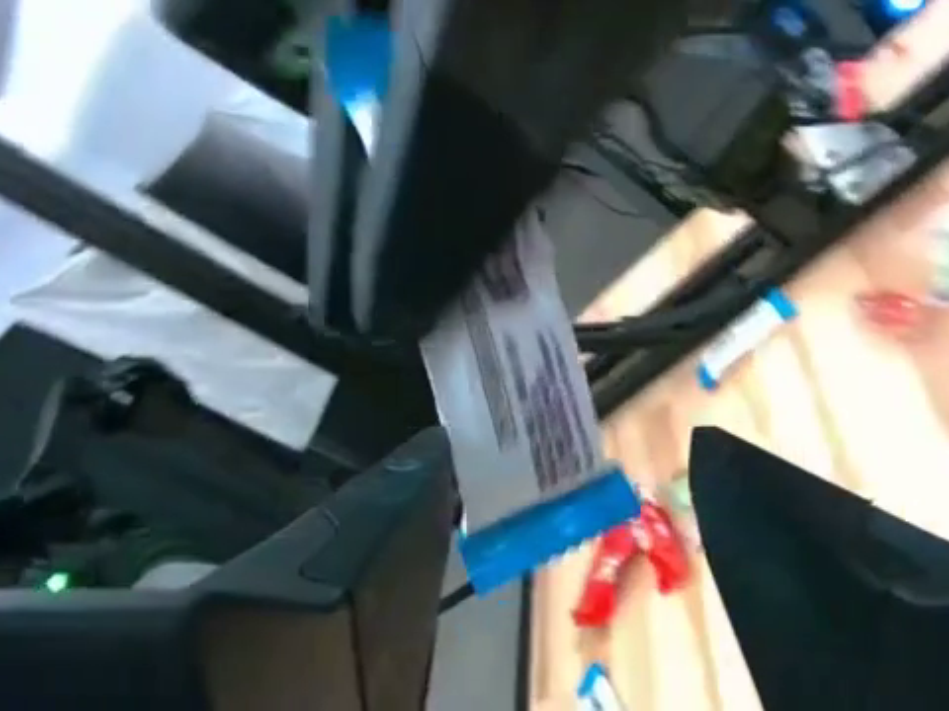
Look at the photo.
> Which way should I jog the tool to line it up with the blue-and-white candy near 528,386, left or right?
left
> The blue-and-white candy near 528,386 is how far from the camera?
about 106 mm
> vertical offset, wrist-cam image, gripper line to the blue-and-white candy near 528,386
13 mm up
